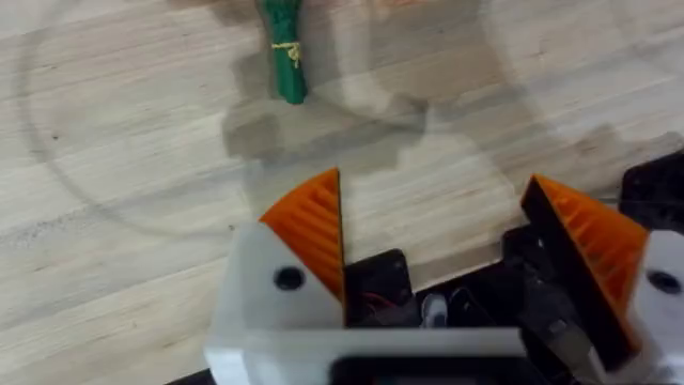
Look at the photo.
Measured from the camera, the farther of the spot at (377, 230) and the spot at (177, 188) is the spot at (377, 230).
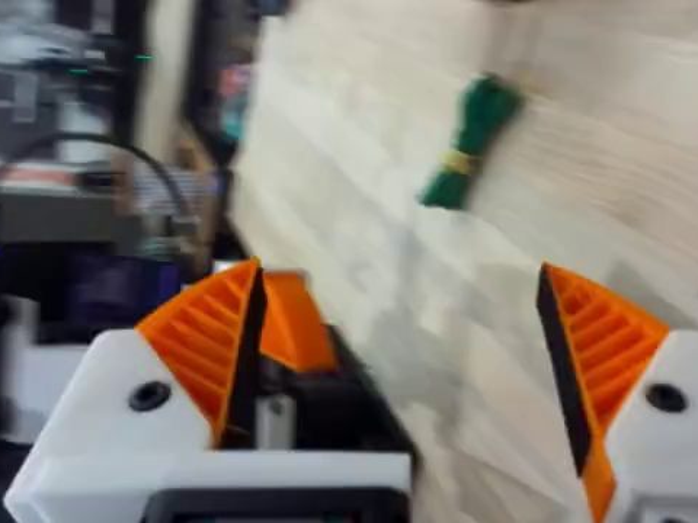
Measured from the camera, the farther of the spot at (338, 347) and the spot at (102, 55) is the spot at (102, 55).
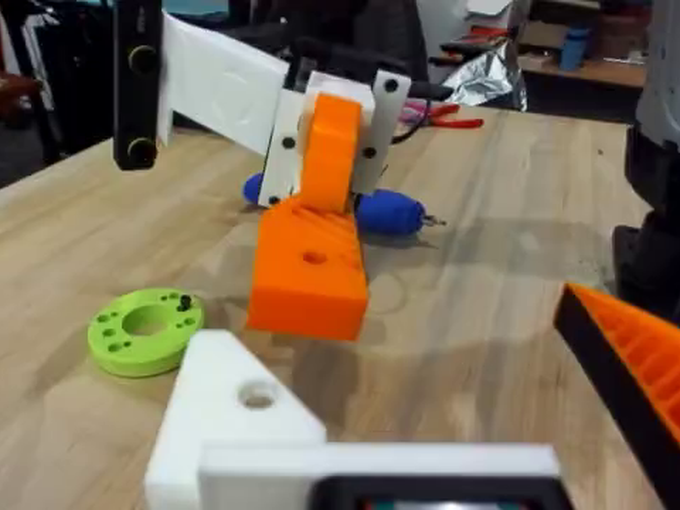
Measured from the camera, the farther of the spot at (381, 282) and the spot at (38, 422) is the spot at (381, 282).
